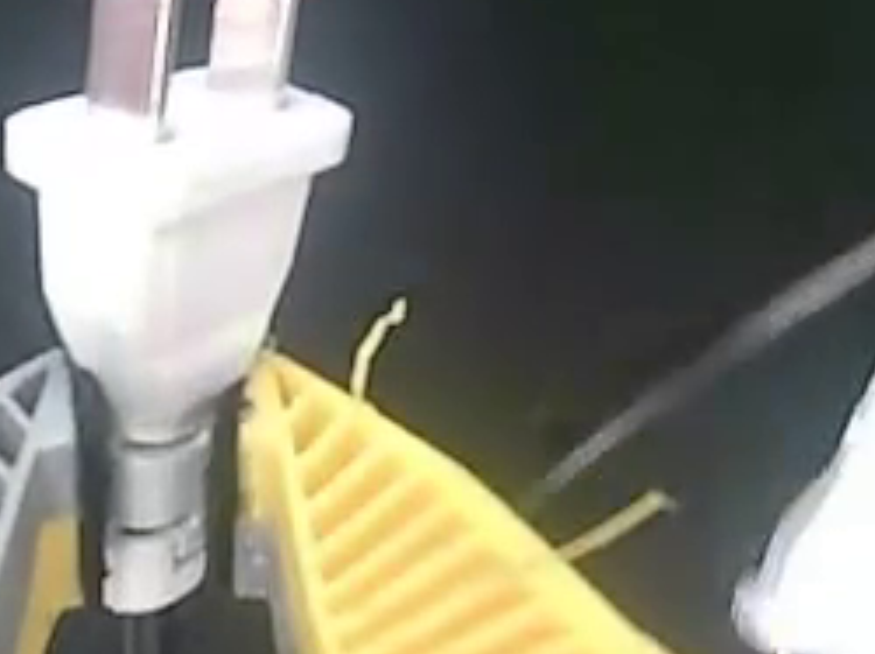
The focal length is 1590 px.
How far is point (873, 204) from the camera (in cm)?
18.5
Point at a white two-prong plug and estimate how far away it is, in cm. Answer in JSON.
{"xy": [169, 180], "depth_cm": 11.7}
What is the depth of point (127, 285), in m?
0.119
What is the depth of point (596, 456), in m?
0.195
